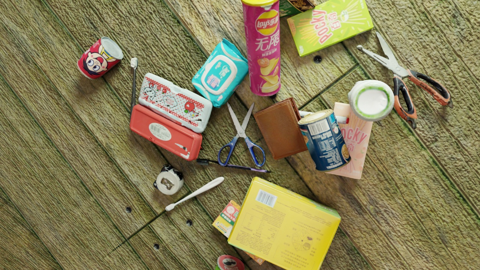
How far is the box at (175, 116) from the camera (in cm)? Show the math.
Endpoints: (133, 105), (202, 138)
Physical size: about 18.0 cm
Size in the image = sqrt((202 - 133)^2 + (138 - 105)^2) = 76 px
Focal length: about 340 px
Depth = focal length * physical size / size in the image = 340 * 18.0 / 76 = 80.5 cm
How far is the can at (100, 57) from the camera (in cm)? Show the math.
Endpoints: (82, 74), (116, 43)
Physical size: about 11.1 cm
Size in the image = sqrt((116 - 82)^2 + (74 - 43)^2) = 46 px
Depth = focal length * physical size / size in the image = 340 * 11.1 / 46 = 82.0 cm
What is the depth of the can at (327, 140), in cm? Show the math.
Endpoints: (314, 112), (335, 169)
Physical size: about 12.4 cm
Size in the image = sqrt((335 - 314)^2 + (169 - 112)^2) = 61 px
Depth = focal length * physical size / size in the image = 340 * 12.4 / 61 = 69.1 cm
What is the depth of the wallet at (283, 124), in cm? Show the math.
Endpoints: (272, 104), (294, 154)
Physical size: about 12.1 cm
Size in the image = sqrt((294 - 272)^2 + (154 - 104)^2) = 55 px
Depth = focal length * physical size / size in the image = 340 * 12.1 / 55 = 74.8 cm
